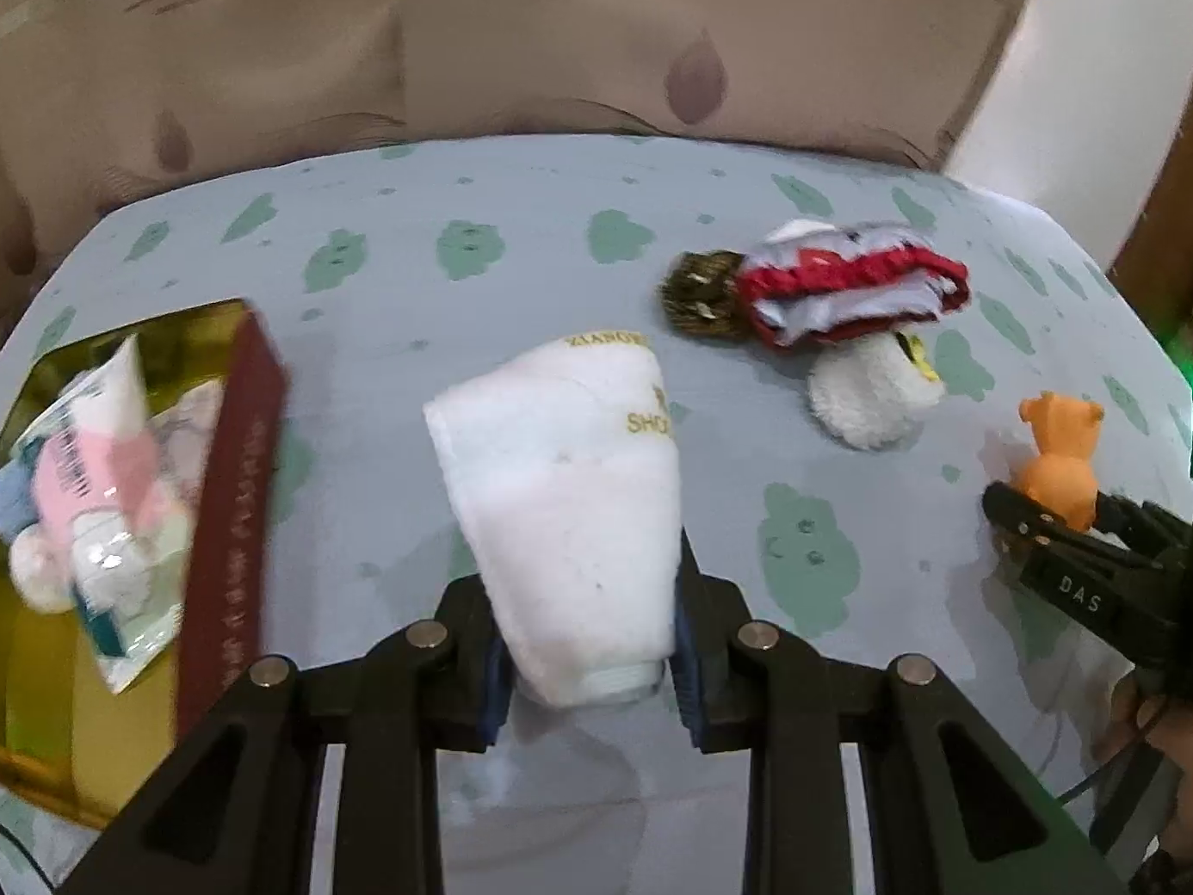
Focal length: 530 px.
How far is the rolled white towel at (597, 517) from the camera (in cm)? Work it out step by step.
Actual span ≈ 4.1 cm
Edges: (473, 554), (680, 493)
Span in pixels = √((680 - 473)² + (554 - 493)²) = 216 px
Distance from the camera = focal length · actual span / span in pixels = 530 · 4.1 / 216 = 10.1 cm
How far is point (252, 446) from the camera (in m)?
0.192
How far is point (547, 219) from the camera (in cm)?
34.9
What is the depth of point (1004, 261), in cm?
37.5
